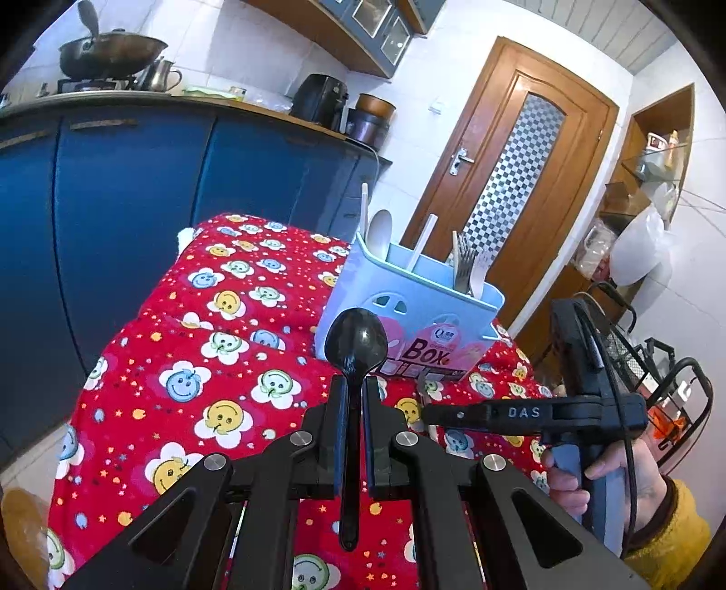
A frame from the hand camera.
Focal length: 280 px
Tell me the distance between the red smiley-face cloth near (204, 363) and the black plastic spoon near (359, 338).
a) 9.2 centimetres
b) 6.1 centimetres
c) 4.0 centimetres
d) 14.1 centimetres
d
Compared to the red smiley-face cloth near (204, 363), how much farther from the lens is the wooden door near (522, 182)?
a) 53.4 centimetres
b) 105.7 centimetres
b
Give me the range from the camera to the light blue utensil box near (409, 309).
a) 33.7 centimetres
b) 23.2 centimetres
b
